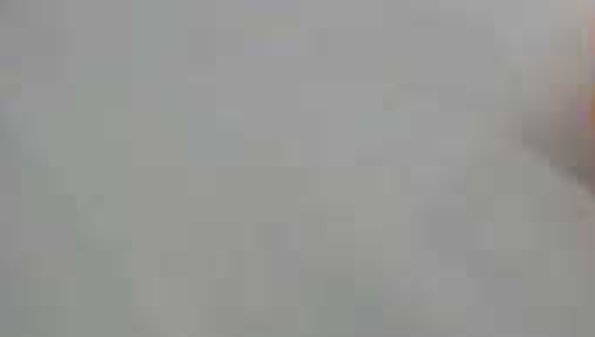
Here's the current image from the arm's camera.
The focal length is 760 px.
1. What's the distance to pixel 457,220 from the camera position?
Along the camera's viewing axis, pixel 457,220 is 9.1 inches out.
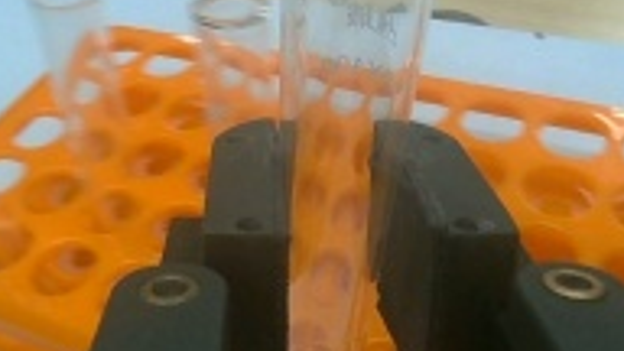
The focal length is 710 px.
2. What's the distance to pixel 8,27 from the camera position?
Along the camera's viewing axis, pixel 8,27 is 14.8 inches out.
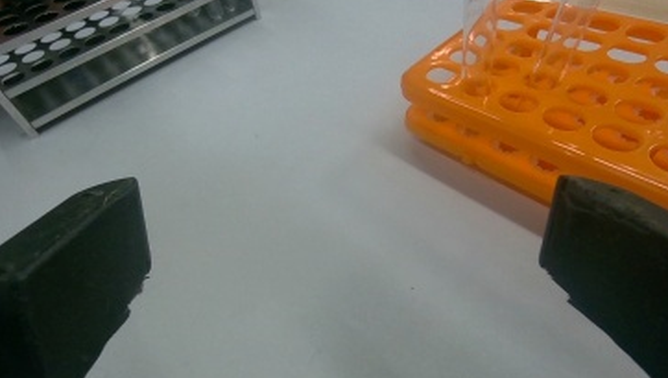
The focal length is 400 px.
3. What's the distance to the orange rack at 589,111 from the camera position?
Along the camera's viewing axis, the orange rack at 589,111 is 7.6 inches out.
